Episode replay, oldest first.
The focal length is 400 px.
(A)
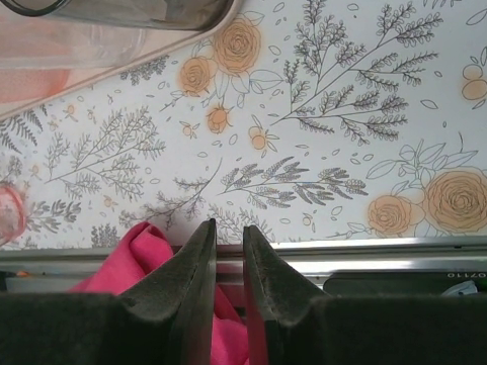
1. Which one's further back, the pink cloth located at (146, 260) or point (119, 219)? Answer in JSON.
{"value": "point (119, 219)"}
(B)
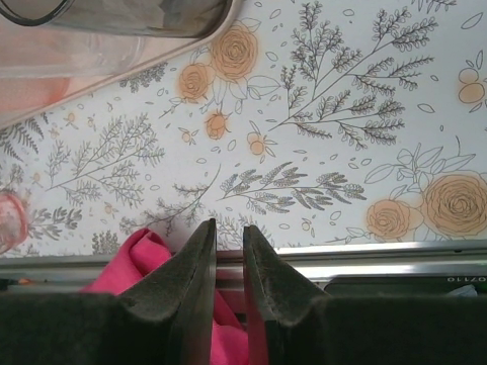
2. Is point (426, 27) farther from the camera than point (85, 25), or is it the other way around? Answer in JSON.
{"value": "point (426, 27)"}
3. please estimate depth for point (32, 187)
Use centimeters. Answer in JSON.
{"value_cm": 42.7}
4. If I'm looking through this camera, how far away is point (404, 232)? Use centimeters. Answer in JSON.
{"value_cm": 25.7}
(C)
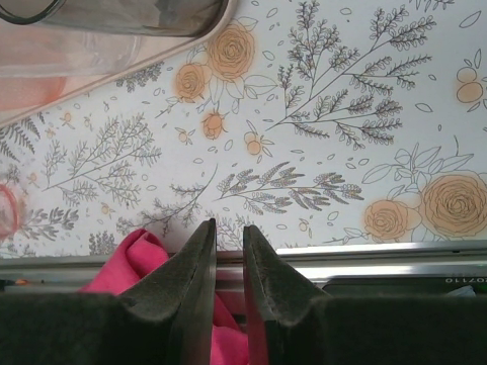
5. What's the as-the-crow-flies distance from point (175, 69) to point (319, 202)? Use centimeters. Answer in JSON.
{"value_cm": 15.2}
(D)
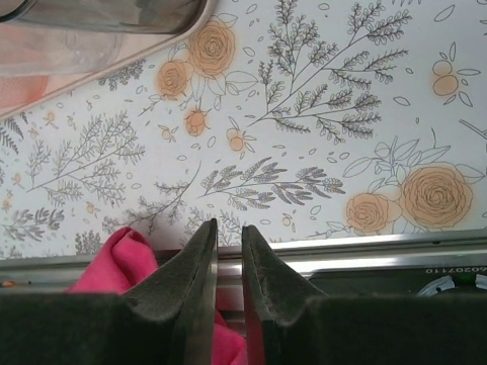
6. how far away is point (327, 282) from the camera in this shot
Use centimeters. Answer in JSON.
{"value_cm": 27.4}
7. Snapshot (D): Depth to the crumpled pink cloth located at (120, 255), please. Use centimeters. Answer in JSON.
{"value_cm": 31.0}
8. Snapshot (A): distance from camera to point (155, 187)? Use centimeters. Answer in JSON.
{"value_cm": 34.7}
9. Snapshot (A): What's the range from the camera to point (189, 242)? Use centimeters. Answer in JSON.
{"value_cm": 12.4}
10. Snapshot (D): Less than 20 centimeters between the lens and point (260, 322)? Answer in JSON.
{"value": true}
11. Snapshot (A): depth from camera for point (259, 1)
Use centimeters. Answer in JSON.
{"value_cm": 27.5}
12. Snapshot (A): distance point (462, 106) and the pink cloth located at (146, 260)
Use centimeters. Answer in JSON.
{"value_cm": 24.2}
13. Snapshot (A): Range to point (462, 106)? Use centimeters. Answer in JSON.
{"value_cm": 23.1}
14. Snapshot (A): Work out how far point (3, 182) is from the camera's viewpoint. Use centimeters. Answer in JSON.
{"value_cm": 45.0}
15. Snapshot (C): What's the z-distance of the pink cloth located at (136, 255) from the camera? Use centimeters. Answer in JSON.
{"value_cm": 31.0}
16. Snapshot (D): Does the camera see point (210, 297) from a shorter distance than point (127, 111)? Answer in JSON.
{"value": true}
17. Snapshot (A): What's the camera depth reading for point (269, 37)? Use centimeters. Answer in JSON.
{"value_cm": 27.6}
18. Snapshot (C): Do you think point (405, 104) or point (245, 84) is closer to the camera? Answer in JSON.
{"value": "point (405, 104)"}
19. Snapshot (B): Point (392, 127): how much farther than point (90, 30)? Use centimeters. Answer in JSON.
{"value_cm": 5.0}
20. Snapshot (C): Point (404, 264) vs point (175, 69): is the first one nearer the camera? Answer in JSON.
{"value": true}
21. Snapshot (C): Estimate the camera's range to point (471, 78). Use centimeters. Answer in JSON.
{"value_cm": 22.4}
